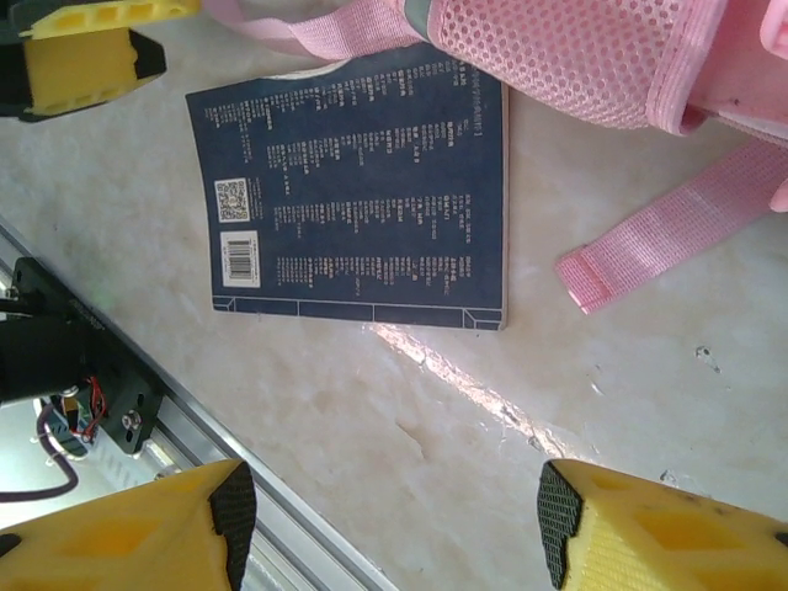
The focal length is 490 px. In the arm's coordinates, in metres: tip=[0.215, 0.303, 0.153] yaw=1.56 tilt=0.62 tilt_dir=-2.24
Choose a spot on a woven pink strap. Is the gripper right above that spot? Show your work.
Woven pink strap: at (698, 214)
Spot straight below the gripper: (552, 354)
Gap right in the image ~ 0.054 m
Gap up in the image ~ 0.060 m
Image right, in the arm's axes = (cos(yaw), sin(yaw)) = (cos(1.56), sin(1.56)) = (0.011, 1.000)
Image up, in the arm's axes = (-sin(yaw), cos(yaw)) = (-1.000, 0.011)
Move = gap right * image right + gap up * image up = 0.054 * (0.011, 1.000) + 0.060 * (-1.000, 0.011) = (-0.059, 0.055) m
Goal = tip + move = (0.215, 0.303) + (-0.059, 0.055) = (0.156, 0.358) m
Distance to move = sqrt((-0.059)**2 + 0.055**2) = 0.081 m
Lined up (within 0.02 m)? 0.081 >= 0.02, so no
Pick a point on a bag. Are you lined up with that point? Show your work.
Bag: at (624, 64)
Spot straight below the gripper: (552, 354)
Gap right in the image ~ 0.032 m
Gap up in the image ~ 0.096 m
Image right, in the arm's axes = (cos(yaw), sin(yaw)) = (cos(1.56), sin(1.56)) = (0.011, 1.000)
Image up, in the arm's axes = (-sin(yaw), cos(yaw)) = (-1.000, 0.011)
Move = gap right * image right + gap up * image up = 0.032 * (0.011, 1.000) + 0.096 * (-1.000, 0.011) = (-0.096, 0.033) m
Goal = tip + move = (0.215, 0.303) + (-0.096, 0.033) = (0.119, 0.336) m
Distance to move = sqrt((-0.096)**2 + 0.033**2) = 0.102 m
Lined up (within 0.02 m)? 0.102 >= 0.02, so no
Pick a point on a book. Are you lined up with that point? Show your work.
Book: at (353, 175)
Spot straight below the gripper: (552, 354)
Gap right in the image ~ -0.097 m
Gap up in the image ~ 0.086 m
Image right, in the arm's axes = (cos(yaw), sin(yaw)) = (cos(1.56), sin(1.56)) = (0.011, 1.000)
Image up, in the arm's axes = (-sin(yaw), cos(yaw)) = (-1.000, 0.011)
Move = gap right * image right + gap up * image up = -0.097 * (0.011, 1.000) + 0.086 * (-1.000, 0.011) = (-0.087, -0.096) m
Goal = tip + move = (0.215, 0.303) + (-0.087, -0.096) = (0.128, 0.207) m
Distance to move = sqrt((-0.087)**2 + (-0.096)**2) = 0.130 m
Lined up (within 0.02 m)? 0.130 >= 0.02, so no
